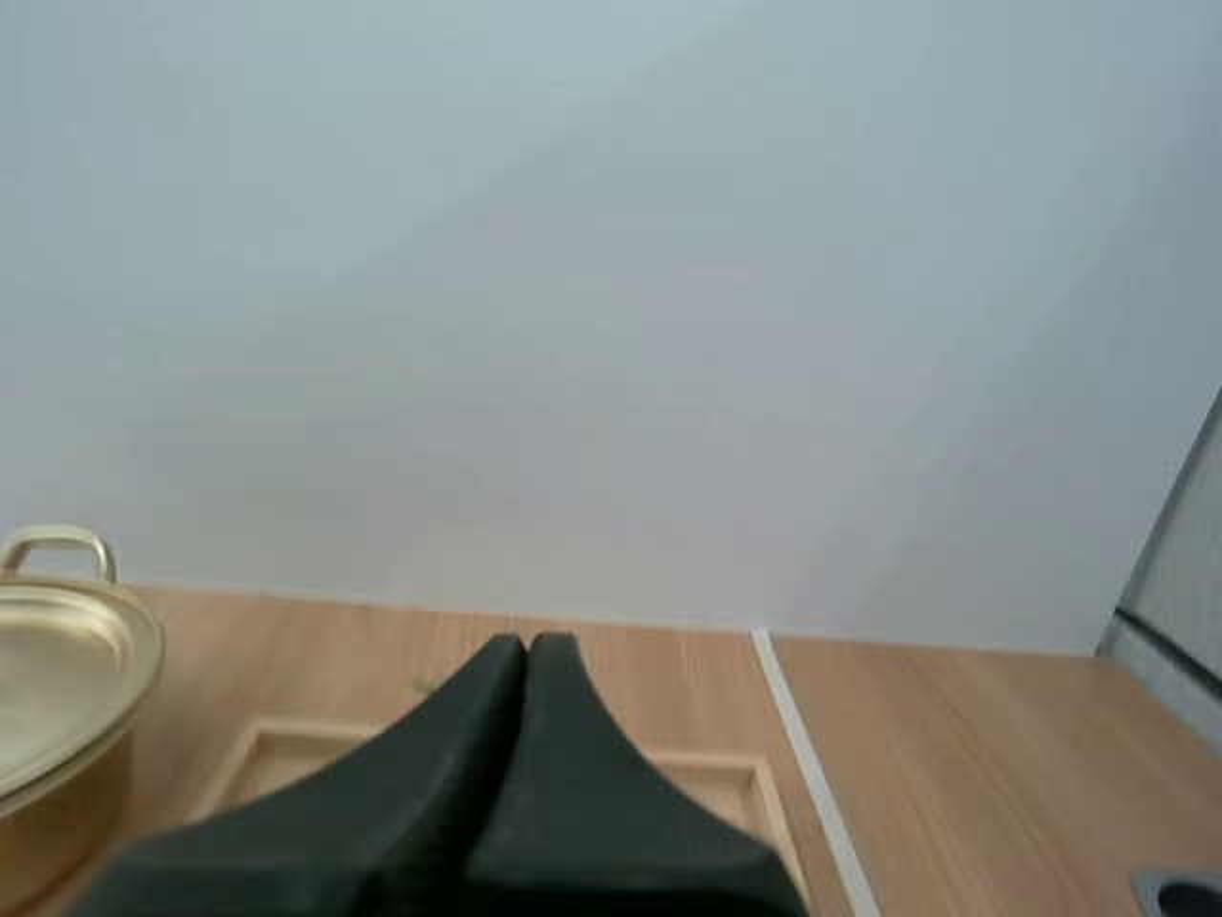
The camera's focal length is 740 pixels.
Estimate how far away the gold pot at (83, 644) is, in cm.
35.4
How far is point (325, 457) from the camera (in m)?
0.47
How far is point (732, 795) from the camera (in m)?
0.37
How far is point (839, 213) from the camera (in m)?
0.41
